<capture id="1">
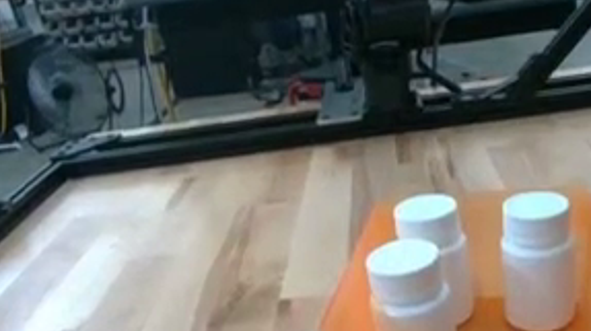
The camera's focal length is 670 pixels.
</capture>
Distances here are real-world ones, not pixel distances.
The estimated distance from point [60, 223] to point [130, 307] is 20.7 centimeters.
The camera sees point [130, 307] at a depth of 47.5 centimeters.
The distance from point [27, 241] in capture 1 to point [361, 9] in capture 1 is 37.1 centimeters.
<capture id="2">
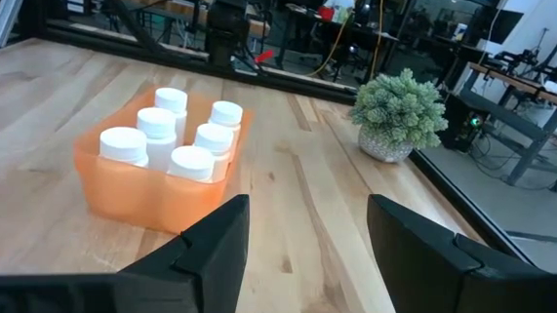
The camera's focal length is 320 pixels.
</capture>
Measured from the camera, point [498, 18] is 309.3 centimeters away.
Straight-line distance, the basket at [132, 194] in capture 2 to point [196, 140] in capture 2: 8.0 centimeters.
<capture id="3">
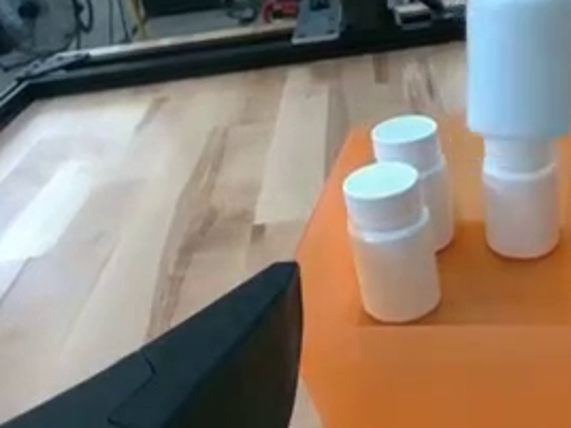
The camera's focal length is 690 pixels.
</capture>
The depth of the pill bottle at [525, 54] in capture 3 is 21.0 centimeters.
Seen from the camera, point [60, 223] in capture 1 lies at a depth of 65.2 centimeters.
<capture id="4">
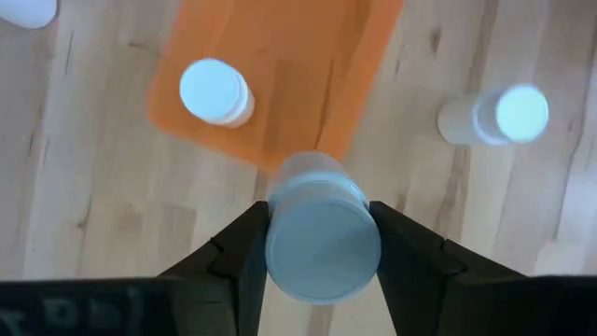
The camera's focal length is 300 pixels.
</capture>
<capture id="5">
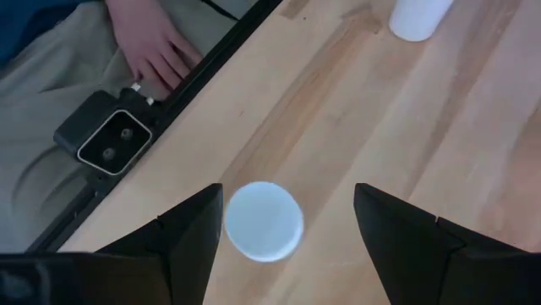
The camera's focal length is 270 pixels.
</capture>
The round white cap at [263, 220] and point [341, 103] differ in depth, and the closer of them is the round white cap at [263, 220].
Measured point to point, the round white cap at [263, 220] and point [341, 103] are 13.0 centimeters apart.
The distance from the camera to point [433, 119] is 21.6 centimeters.
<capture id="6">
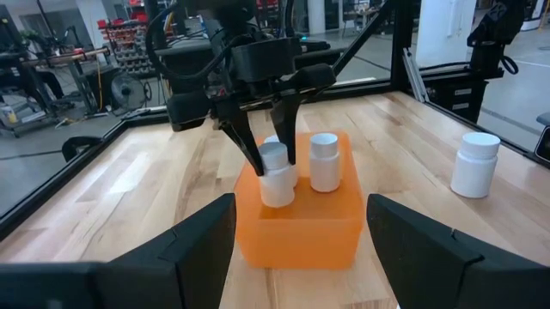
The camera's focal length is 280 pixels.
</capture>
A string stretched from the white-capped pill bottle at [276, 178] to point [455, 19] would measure 320.5 centimeters.
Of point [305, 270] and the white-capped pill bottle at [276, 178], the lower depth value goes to point [305, 270].
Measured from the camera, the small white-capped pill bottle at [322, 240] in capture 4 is 9.2 centimeters away.
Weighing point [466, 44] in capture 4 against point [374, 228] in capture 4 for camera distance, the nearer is point [374, 228] in capture 4.
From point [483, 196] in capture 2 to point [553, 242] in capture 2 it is 49.4 centimeters.
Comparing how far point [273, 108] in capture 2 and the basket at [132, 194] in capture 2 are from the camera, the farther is point [273, 108] in capture 2.
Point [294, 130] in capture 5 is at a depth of 22.2 centimeters.
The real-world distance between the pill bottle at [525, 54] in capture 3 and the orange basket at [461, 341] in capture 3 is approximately 10.1 centimeters.
